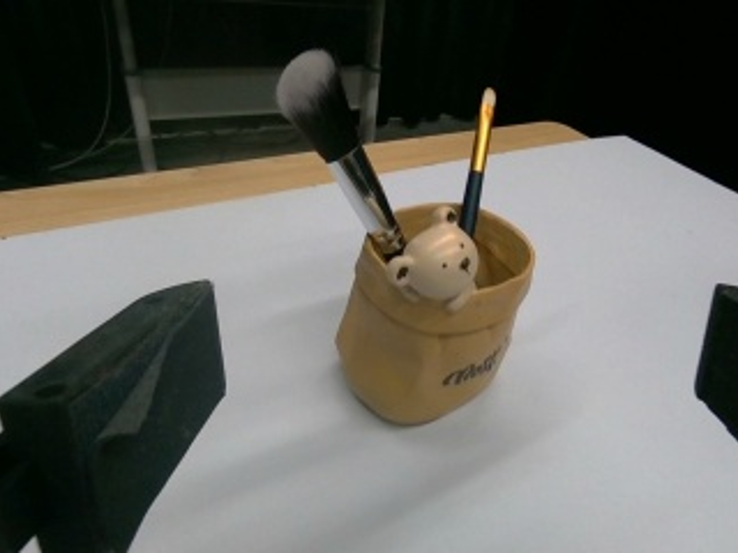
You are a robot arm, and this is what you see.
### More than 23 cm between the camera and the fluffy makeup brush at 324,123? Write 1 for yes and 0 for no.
0

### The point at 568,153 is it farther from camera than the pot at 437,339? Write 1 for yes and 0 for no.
1

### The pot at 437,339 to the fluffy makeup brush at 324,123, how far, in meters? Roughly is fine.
~0.09 m

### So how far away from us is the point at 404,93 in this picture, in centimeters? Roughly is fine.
~222 cm

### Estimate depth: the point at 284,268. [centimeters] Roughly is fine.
~32 cm

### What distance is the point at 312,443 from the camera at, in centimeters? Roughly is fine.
~22 cm

